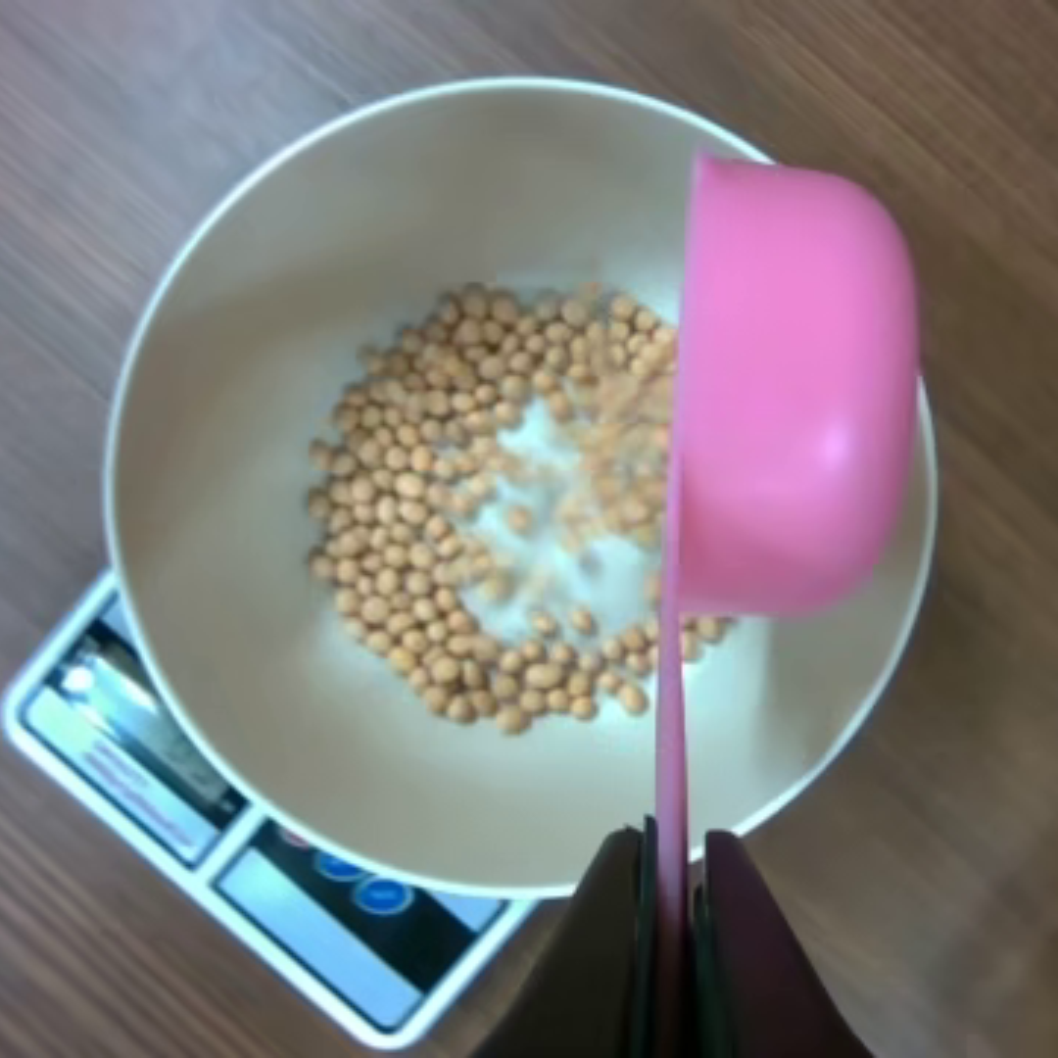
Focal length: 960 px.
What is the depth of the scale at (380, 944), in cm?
27.0
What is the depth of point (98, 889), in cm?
27.8
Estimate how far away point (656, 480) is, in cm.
25.0
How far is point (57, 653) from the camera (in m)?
0.266
